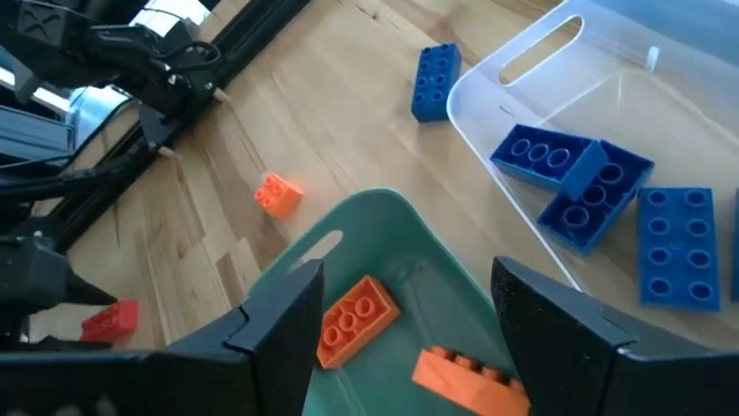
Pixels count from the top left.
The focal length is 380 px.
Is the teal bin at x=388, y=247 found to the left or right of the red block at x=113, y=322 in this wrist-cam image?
right

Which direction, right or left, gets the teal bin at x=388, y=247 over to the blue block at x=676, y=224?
right

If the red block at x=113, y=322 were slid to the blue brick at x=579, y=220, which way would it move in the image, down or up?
up

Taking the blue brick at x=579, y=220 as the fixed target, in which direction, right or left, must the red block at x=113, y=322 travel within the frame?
right

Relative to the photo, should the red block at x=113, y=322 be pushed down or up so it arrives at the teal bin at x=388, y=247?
up

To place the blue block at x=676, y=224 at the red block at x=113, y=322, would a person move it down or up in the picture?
down

